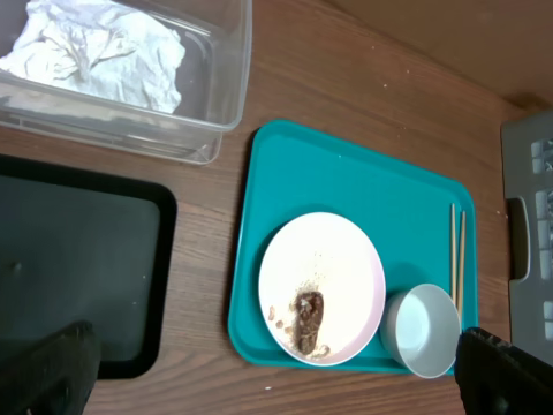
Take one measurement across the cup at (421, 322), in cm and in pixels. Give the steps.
Actual size ≈ 12.3 cm
Edge pixels: (411, 371), (430, 283)
Apparent size = sqrt((430 - 411)^2 + (371 - 283)^2) = 90 px
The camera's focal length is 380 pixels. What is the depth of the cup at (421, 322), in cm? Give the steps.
Distance = focal length * actual size / apparent size = 380 * 12.3 / 90 = 51.9 cm
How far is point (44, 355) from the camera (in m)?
0.07
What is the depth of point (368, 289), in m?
0.50
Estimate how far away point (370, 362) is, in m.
0.49
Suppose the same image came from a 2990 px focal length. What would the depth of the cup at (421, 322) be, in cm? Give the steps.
Distance = focal length * actual size / apparent size = 2990 * 12.3 / 90 = 408.6 cm
